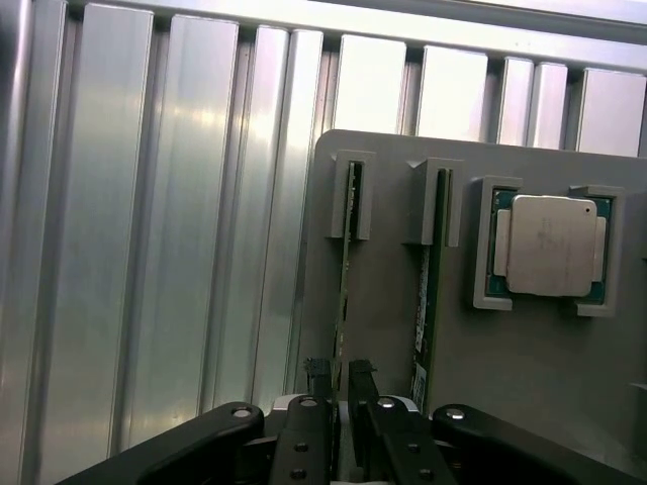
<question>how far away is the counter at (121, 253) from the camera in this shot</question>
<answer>Approx. 0.184m.</answer>
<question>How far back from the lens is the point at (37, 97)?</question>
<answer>Approx. 0.182m.</answer>
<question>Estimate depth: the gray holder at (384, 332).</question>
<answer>Approx. 0.182m.</answer>
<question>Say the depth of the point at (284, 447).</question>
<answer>Approx. 0.084m.</answer>
